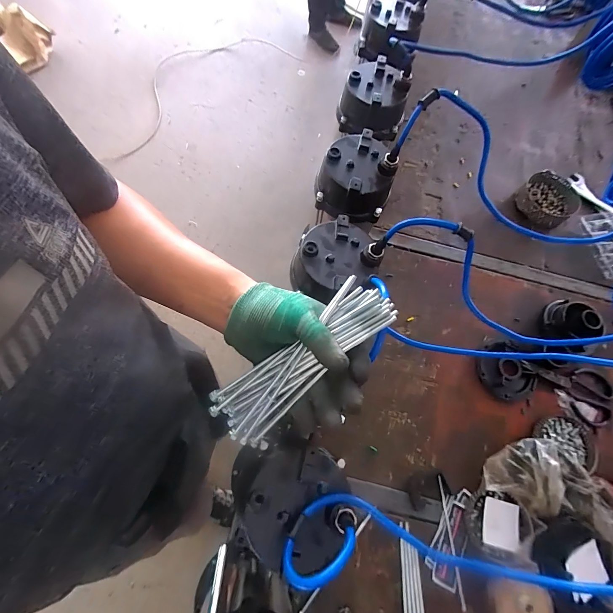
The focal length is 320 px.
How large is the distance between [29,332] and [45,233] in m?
0.059

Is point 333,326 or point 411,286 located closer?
point 333,326

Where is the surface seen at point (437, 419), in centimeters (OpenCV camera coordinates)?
(24.7, 21.2, 60.0)

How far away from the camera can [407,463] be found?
57.0 centimetres

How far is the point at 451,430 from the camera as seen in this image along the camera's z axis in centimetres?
59.5

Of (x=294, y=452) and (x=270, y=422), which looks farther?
(x=294, y=452)

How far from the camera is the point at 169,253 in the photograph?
338mm

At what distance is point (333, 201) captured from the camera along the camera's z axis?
0.495 meters

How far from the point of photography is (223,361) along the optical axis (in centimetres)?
55.6

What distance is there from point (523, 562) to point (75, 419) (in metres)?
0.658

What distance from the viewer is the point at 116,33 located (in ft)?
6.077

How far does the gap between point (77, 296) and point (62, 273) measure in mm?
17

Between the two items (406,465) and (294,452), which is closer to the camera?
(294,452)

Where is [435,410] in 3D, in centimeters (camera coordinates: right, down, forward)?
(24.5, 19.8, 60.6)

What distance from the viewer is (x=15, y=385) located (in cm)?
17.3

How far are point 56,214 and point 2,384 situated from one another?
0.341 ft

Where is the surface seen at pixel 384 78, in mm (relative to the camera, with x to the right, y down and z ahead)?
(133, -391, 544)

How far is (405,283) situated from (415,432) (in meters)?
0.302

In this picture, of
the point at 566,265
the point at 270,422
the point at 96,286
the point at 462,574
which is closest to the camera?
the point at 96,286

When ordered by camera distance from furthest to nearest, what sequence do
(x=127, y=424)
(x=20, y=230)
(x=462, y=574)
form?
1. (x=462, y=574)
2. (x=127, y=424)
3. (x=20, y=230)

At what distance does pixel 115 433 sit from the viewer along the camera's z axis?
0.814ft

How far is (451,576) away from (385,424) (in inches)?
9.84

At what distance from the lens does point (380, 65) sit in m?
0.548
